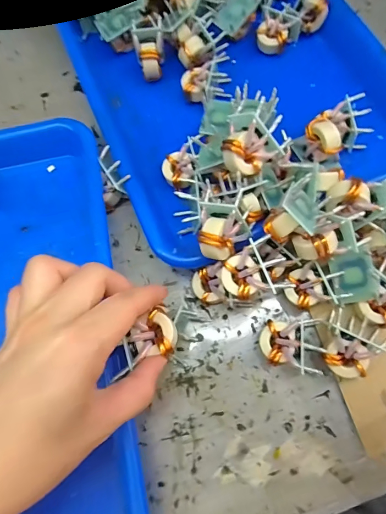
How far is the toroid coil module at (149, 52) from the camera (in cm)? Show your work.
Edge pixels: (144, 16), (151, 82)
Actual size ≈ 6.0 cm
Apparent size = √((151 - 144)² + (82 - 16)²) = 66 px
Focal length ≈ 340 px
Distance from the camera = focal length × actual size / apparent size = 340 × 6.0 / 66 = 30.9 cm
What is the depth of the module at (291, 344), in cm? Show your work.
Edge pixels: (260, 349), (324, 350)
Actual size ≈ 4.5 cm
Apparent size = √((324 - 260)² + (350 - 349)²) = 64 px
Distance from the camera = focal length × actual size / apparent size = 340 × 4.5 / 64 = 23.9 cm
